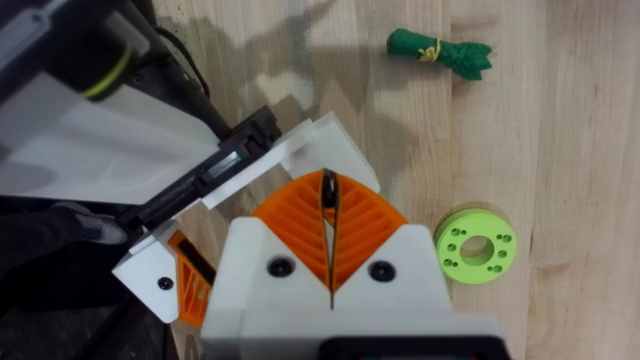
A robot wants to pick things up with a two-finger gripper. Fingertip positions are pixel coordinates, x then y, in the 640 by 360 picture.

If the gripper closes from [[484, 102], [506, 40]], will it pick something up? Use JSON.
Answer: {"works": false, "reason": "misses"}

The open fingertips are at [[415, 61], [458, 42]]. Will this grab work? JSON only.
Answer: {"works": false, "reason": "too_narrow"}

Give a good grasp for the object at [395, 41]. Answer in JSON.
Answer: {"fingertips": [[428, 74], [445, 29]]}

